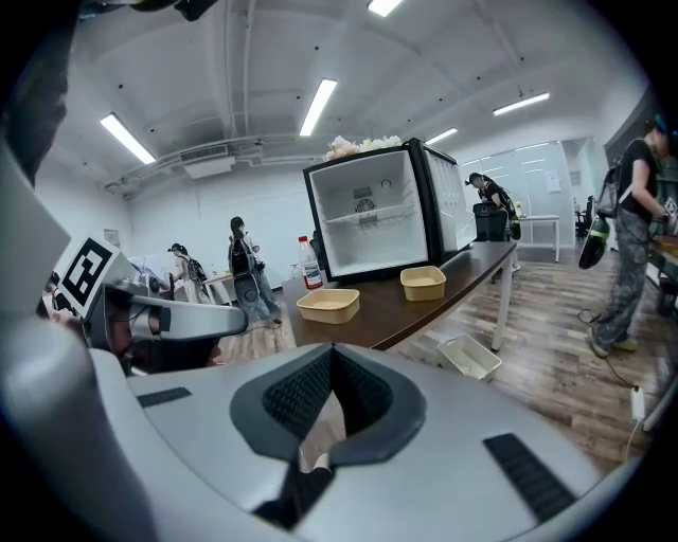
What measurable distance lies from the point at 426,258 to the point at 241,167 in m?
4.041

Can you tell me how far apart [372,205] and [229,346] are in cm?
211.9

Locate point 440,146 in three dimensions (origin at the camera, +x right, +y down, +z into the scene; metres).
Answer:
(3.005, -3.514, 3.524)

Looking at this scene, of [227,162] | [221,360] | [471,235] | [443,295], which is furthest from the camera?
[227,162]

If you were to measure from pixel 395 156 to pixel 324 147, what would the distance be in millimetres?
3858

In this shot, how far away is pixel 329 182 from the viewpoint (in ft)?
2.120

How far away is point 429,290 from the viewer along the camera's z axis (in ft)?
1.198

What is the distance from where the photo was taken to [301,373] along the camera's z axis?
0.074 metres

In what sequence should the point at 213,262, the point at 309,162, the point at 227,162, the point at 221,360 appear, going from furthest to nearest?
the point at 309,162
the point at 213,262
the point at 227,162
the point at 221,360

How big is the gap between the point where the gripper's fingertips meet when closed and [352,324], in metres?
0.266

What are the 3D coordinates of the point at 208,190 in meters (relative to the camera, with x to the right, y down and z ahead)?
(-2.775, -1.656, 2.688)

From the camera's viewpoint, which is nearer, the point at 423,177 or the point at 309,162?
the point at 423,177

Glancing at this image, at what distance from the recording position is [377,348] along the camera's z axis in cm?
27.2

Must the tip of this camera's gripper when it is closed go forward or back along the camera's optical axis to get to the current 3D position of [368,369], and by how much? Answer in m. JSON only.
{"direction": "back", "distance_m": 0.034}

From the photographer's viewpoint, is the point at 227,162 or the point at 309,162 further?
the point at 309,162

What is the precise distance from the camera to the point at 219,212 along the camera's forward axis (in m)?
2.848

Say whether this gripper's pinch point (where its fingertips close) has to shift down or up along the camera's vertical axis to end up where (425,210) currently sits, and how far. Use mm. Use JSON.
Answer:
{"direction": "up", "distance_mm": 260}

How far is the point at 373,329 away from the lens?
31.9cm

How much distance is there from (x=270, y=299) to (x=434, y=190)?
2478 millimetres

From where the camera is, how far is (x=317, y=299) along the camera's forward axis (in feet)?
1.650

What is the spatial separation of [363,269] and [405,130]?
5.212 metres

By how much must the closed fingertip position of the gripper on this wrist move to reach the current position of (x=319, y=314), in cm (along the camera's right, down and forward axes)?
(-3.7, 6.7, 28.1)

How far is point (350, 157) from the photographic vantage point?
524 millimetres

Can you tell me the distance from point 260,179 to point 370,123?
10.081 ft

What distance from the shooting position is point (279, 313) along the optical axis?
235.3cm

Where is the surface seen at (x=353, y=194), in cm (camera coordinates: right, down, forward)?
(8.0, -35.9, 74.6)

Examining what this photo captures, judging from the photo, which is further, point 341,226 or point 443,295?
point 341,226
